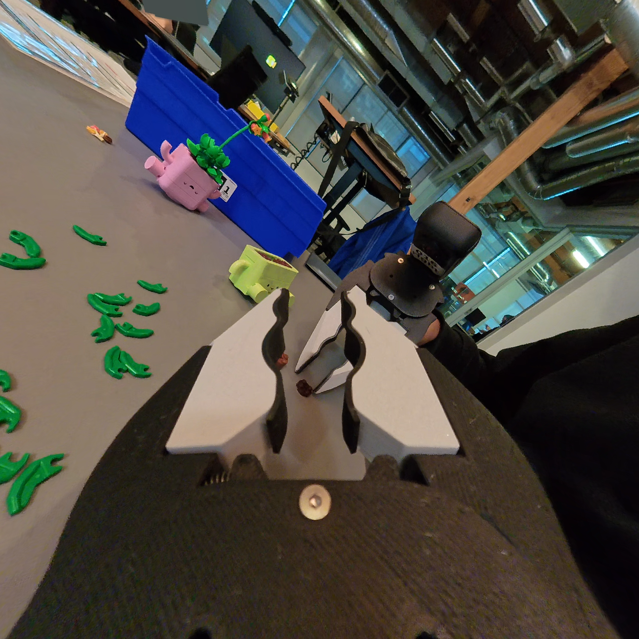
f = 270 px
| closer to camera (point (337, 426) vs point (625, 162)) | Point (337, 426) |
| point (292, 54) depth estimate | 16 feet |
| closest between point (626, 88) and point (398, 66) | Point (626, 88) |
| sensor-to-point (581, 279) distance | 8 feet |
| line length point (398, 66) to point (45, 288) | 20 feet |
